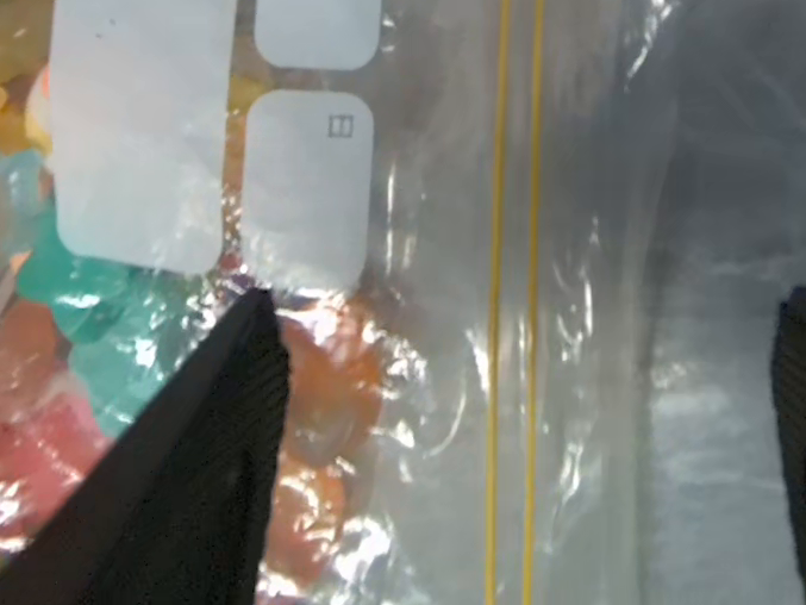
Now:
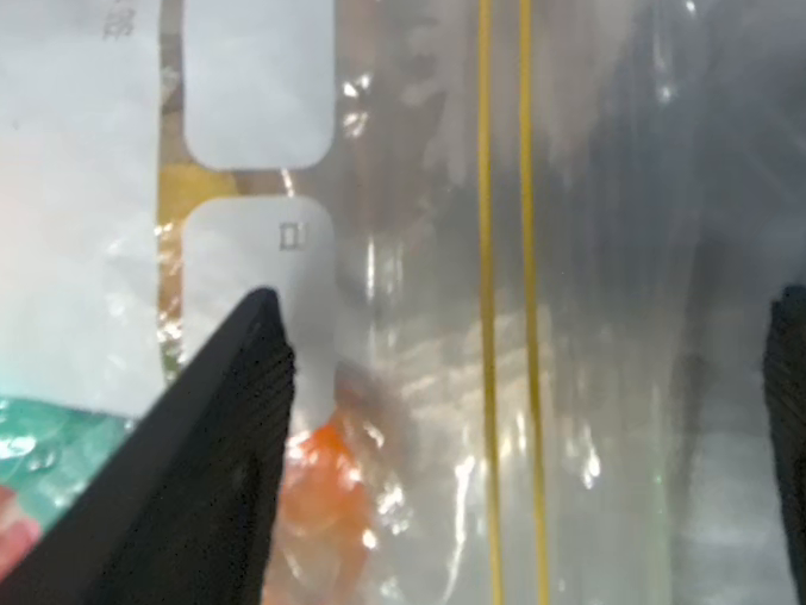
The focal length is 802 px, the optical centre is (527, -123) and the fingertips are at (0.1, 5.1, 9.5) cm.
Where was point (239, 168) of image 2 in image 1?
[298, 66]
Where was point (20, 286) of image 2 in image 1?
[103, 159]
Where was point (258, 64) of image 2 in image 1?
out of view
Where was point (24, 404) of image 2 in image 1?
[96, 263]
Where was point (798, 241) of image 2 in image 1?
[755, 154]
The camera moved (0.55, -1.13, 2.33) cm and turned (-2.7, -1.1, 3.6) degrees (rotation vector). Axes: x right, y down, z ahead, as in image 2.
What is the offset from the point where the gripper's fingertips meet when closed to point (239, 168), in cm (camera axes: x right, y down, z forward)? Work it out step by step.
In image 1: (298, 66)
Lens distortion: small
Corrected for the turn = (298, 66) rotated by (2.7, 1.1, -3.6) degrees = (328, 39)
Parallax in y = 39 − 168 = -129 px
Pixels from centre = 39 − (-123) = 162 px
Depth = (focal length × move down − pixels from centre × move ahead) ÷ parallax = (802 × (-1.13) − 162 × 2.33) ÷ (-129) = (-906.26 − 377.46) ÷ (-129) = -1283.72 ÷ (-129) = 10.0 cm
Right of the camera ≈ -3.6 cm
Down from the camera ≈ 3.4 cm
Offset = (right, down, depth) − fingertips = (-3.6, 3.4, 10.0) − (0.1, 5.1, 9.5) = (-3.7, -1.7, 0.5) cm
Between the fingers? maybe
